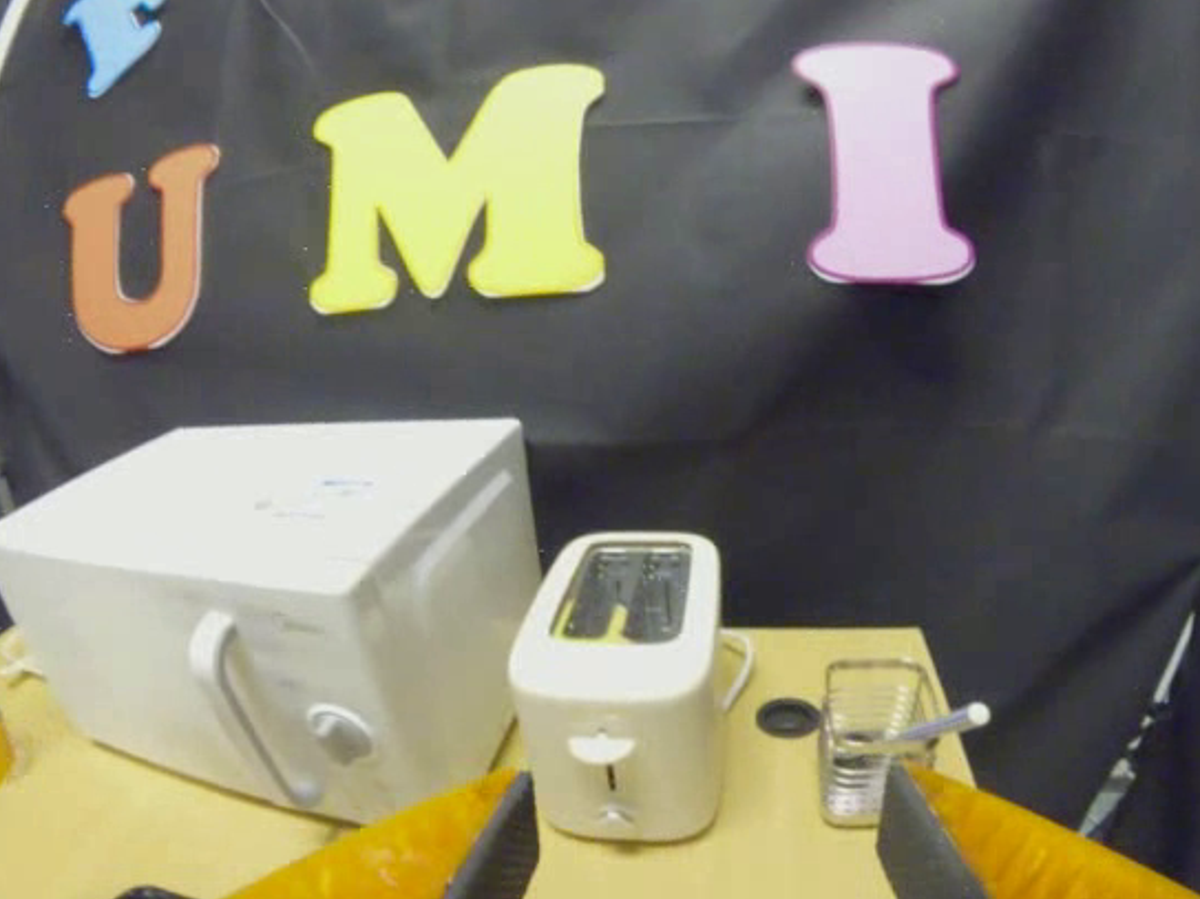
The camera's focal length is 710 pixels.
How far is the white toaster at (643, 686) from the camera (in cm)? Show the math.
Real size ≈ 12.5 cm
Endpoints: (511, 686), (719, 686)
Apparent size = 719 - 511 = 208 px
Depth = focal length * real size / apparent size = 710 * 12.5 / 208 = 42.7 cm
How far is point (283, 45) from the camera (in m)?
0.598
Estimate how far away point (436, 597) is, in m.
0.432
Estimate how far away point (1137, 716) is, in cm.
87.3
